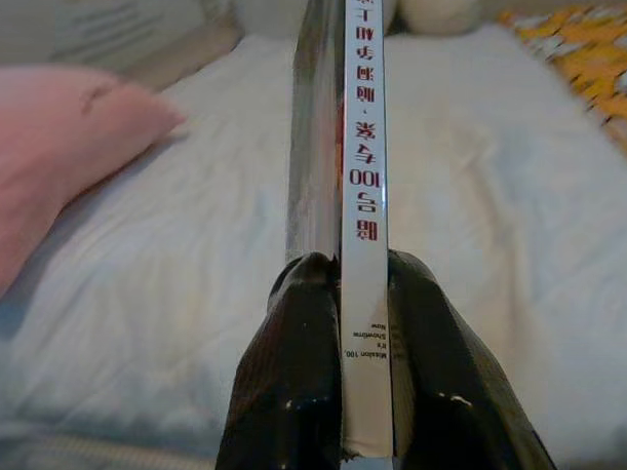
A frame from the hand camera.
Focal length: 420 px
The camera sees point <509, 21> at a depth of 109.8 cm.
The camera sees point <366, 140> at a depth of 8.8 cm.
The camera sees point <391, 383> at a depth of 6.9 cm.
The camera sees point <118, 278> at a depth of 37.1 cm.
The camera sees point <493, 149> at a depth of 51.5 cm.
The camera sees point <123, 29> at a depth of 87.4 cm.
